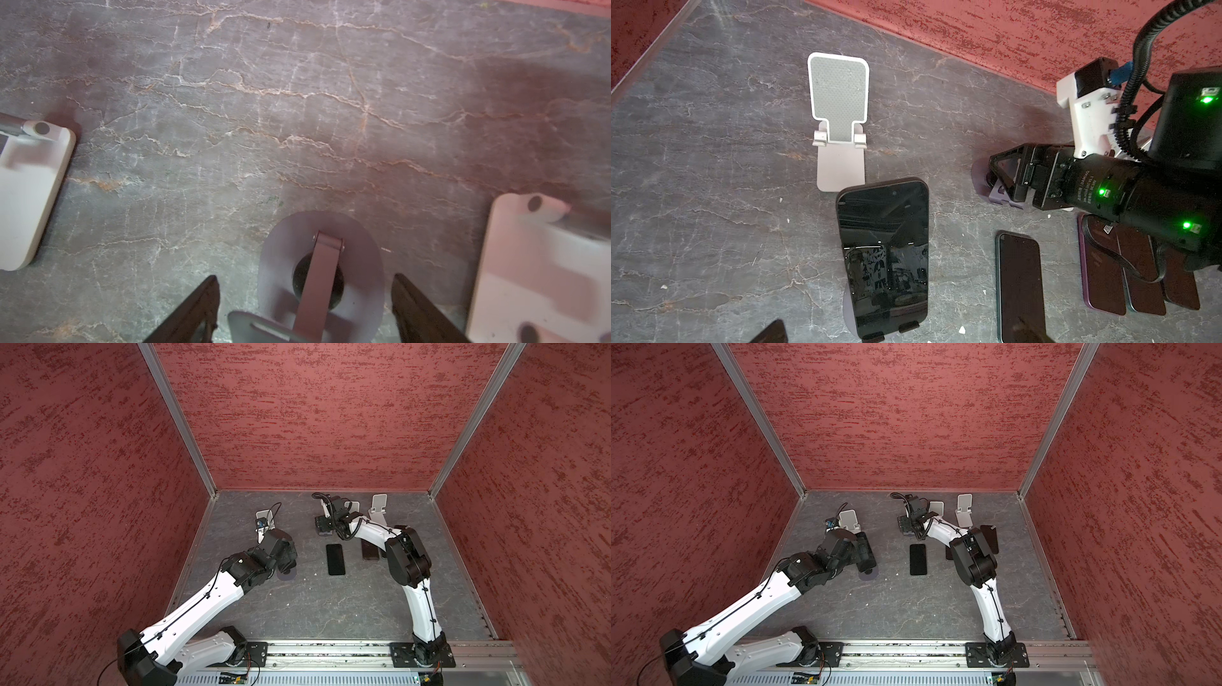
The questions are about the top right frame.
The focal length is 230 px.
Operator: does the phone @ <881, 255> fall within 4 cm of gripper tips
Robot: No.
